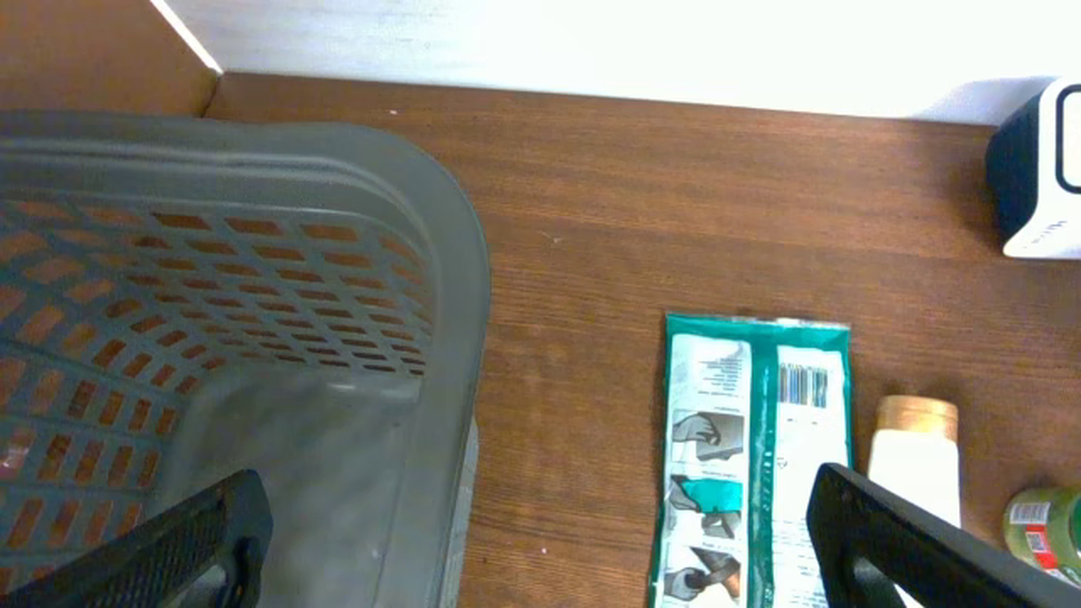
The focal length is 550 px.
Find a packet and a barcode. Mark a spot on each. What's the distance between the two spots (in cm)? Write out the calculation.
Packet: pixel (755, 374), depth ≈ 42.3 cm
Barcode: pixel (804, 380), depth ≈ 41.7 cm
Difference in the image plane ≈ 3.6 cm
Depth difference = 42.3 − 41.7 = 0.6 cm
Total distance = √(difference in the image plane² + depth difference²) = √(3.6² + 0.6²) = 3.6 cm
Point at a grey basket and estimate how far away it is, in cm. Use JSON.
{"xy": [208, 301], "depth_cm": 33.4}
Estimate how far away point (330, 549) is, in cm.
38.7
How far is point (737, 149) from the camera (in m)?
0.526
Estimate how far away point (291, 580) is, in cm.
38.1
